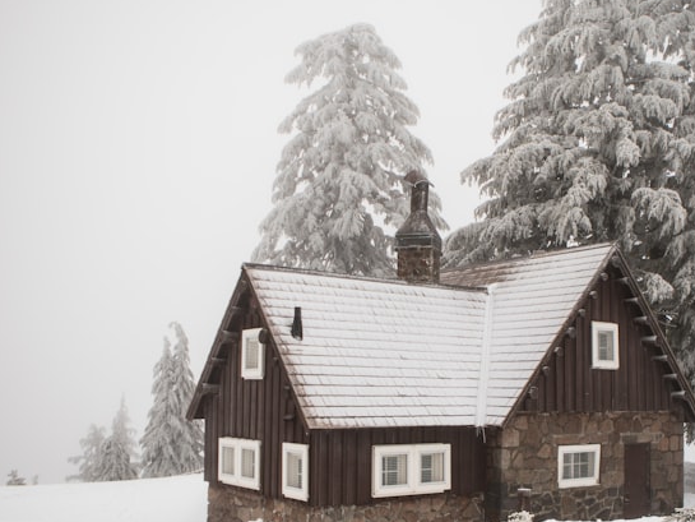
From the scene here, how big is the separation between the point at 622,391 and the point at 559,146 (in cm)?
825

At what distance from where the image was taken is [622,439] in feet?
53.9

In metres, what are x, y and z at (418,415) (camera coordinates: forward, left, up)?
(14.48, -1.50, -3.24)

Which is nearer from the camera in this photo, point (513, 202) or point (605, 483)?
point (605, 483)

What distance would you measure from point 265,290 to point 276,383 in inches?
80.5

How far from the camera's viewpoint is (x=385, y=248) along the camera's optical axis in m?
25.8

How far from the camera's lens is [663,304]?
67.7 ft

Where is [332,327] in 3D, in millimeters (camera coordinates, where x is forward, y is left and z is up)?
(15636, 317, -1482)

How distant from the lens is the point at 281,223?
25.1 m

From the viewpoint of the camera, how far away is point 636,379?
16.8m

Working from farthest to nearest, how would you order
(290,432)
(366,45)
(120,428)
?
(120,428) → (366,45) → (290,432)

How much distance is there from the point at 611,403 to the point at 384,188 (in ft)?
39.2

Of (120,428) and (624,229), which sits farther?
(120,428)

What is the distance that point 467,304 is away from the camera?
18051mm

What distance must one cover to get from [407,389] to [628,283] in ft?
20.7

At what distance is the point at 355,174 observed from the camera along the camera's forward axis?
24.4m

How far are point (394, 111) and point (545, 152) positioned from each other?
672 cm

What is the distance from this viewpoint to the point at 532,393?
49.7ft

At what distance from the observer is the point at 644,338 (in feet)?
55.8

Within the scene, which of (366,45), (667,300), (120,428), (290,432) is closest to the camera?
(290,432)

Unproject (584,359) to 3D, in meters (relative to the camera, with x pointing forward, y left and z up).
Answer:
(16.06, -5.63, -2.32)

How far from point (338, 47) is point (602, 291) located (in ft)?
46.8
